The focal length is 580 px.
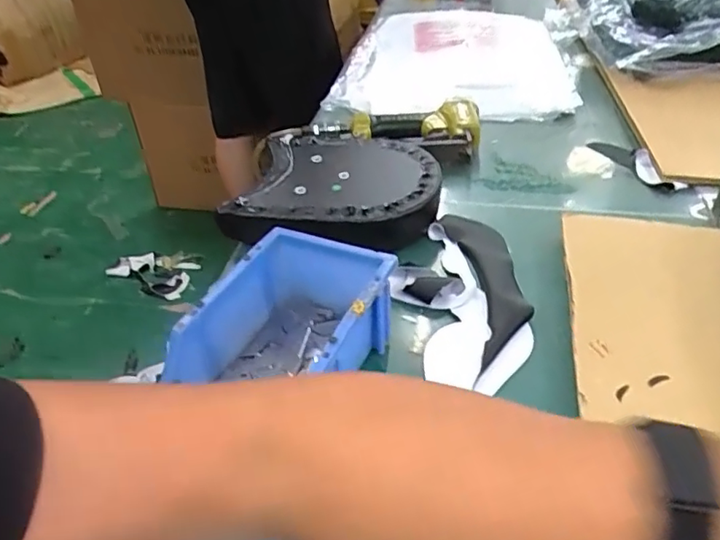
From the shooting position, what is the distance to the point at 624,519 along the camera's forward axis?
0.636 feet

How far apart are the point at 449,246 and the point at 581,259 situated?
5.14 inches

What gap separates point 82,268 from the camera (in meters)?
1.792

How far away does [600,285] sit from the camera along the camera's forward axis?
1.663 ft

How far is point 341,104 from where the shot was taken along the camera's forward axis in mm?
875

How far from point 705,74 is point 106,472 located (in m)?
0.964

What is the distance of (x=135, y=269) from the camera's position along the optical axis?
1.767 meters

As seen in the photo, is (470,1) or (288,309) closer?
(288,309)

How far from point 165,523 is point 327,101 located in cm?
76.0

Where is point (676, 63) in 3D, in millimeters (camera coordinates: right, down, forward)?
(462, -300, 846)

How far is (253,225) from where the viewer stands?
1.965 ft

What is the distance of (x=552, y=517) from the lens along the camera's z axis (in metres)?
0.202

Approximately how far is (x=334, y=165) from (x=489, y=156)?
0.751 ft

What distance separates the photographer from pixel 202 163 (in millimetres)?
1949

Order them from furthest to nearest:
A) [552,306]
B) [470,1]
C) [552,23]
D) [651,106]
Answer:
1. [470,1]
2. [552,23]
3. [651,106]
4. [552,306]

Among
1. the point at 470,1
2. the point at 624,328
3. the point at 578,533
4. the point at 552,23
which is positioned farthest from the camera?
the point at 470,1

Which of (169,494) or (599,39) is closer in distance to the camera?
(169,494)

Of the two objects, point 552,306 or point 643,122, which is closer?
point 552,306

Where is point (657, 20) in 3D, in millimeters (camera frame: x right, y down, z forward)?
(491, -411, 957)

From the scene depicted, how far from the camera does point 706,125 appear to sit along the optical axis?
92.2 centimetres

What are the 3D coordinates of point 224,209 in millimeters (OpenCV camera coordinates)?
(-140, -63, 600)

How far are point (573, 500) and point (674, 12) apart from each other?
1015mm

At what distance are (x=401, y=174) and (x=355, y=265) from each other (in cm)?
16.7
